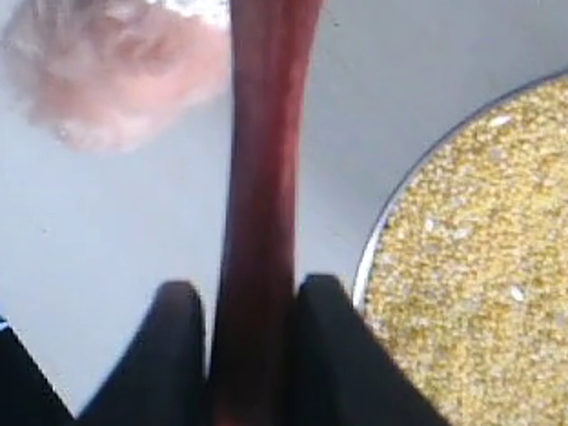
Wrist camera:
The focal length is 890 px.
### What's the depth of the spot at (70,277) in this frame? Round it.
35 centimetres

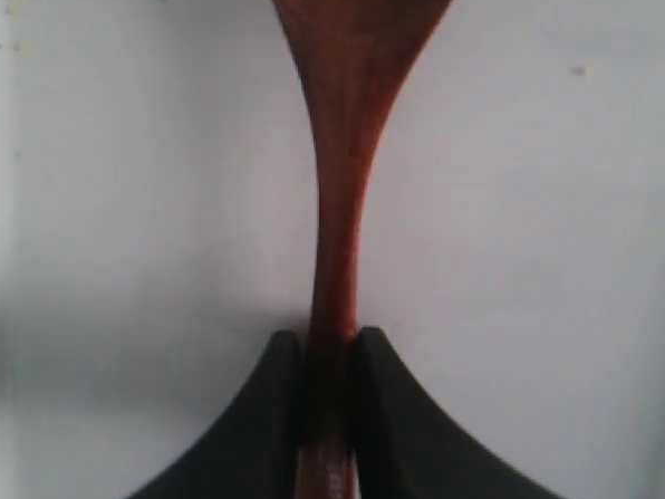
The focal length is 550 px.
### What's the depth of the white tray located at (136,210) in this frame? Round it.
12 centimetres

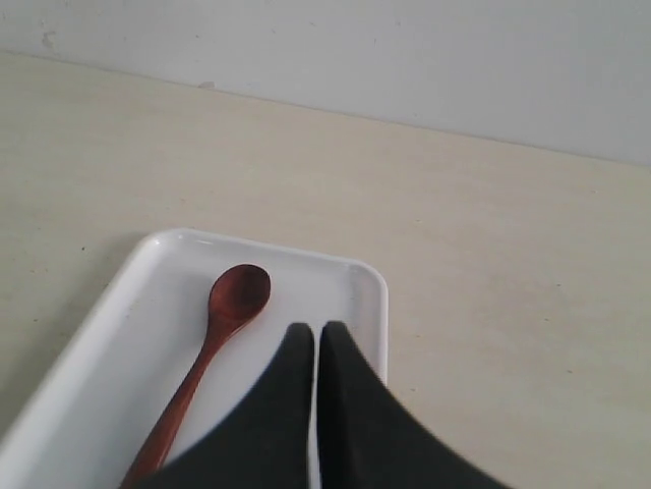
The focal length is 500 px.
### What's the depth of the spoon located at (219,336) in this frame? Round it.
32 centimetres

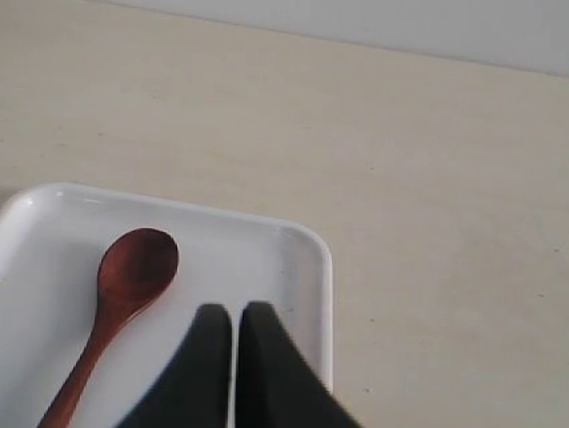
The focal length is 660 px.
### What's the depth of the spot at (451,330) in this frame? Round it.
37 centimetres

